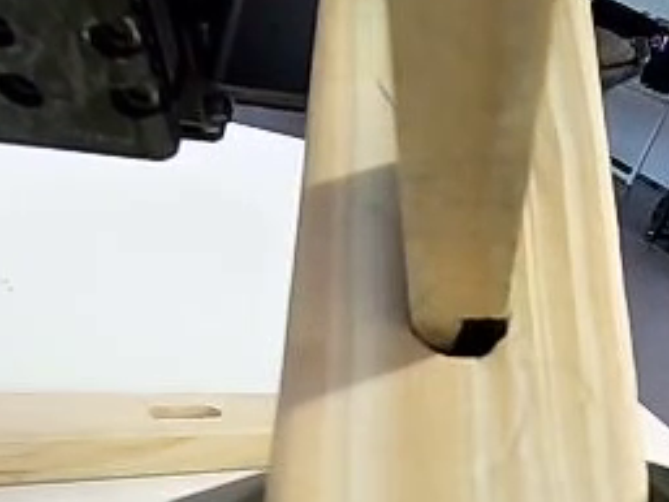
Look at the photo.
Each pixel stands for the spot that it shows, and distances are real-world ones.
The spot at (x=485, y=482) and the spot at (x=324, y=204) are four centimetres apart.
Measured point to point, the spot at (x=391, y=248) and the spot at (x=407, y=469) are three centimetres apart.
Comparing the spot at (x=193, y=407) and the spot at (x=516, y=461), the more distant object is the spot at (x=193, y=407).
Looking through the camera, the spot at (x=407, y=469) is about eight centimetres away.
Of the pair the spot at (x=485, y=482) and the spot at (x=391, y=248), the one farther out is the spot at (x=391, y=248).
By my estimate, the spot at (x=318, y=388) is nine centimetres from the camera.
From the lens, the spot at (x=324, y=204) is about eleven centimetres away.
